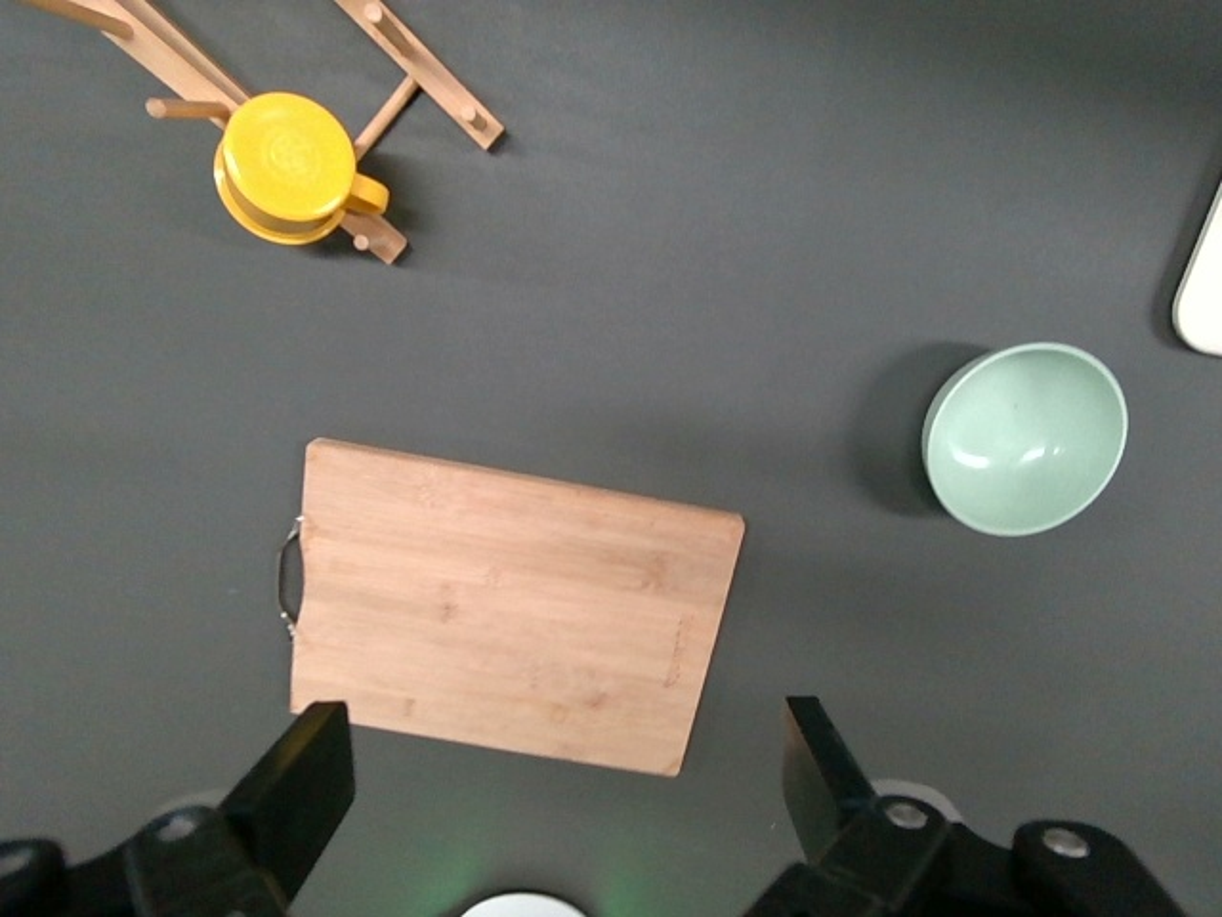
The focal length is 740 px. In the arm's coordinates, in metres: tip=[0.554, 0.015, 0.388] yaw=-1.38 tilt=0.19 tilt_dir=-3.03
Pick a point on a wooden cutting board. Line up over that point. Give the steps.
Wooden cutting board: pixel (493, 610)
Where the gripper would land: (610, 405)
Gap right in the image ≈ -0.094 m
Gap up in the image ≈ -0.159 m
Image right, in the arm's axes = (cos(yaw), sin(yaw)) = (cos(-1.38), sin(-1.38)) = (0.190, -0.982)
Image up, in the arm's axes = (-sin(yaw), cos(yaw)) = (0.982, 0.190)
Move = gap right × image right + gap up × image up = -0.094 × (0.190, -0.982) + (-0.159) × (0.982, 0.190) = (-0.174, 0.062) m
Target = tip + move = (0.554, 0.015) + (-0.174, 0.062) = (0.380, 0.077) m
Distance to move = √((-0.174)² + 0.062²) = 0.185 m
Lined up before moving (within 0.02 m)? 0.185 ≥ 0.02, so no
